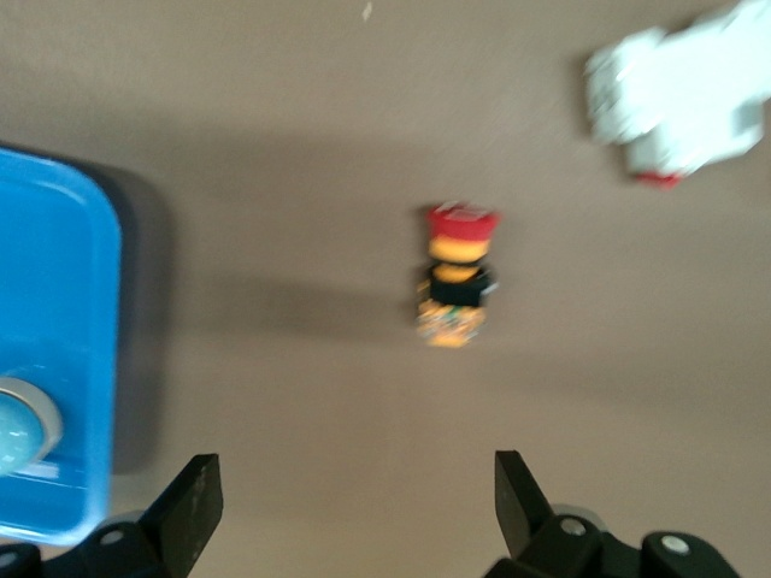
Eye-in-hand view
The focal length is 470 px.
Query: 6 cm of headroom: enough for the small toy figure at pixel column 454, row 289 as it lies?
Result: Yep.
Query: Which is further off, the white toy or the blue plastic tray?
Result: The blue plastic tray.
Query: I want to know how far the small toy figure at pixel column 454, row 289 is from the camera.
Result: Approximately 26.1 cm.
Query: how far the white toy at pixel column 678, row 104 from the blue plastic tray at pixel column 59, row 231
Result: Approximately 35.0 cm.
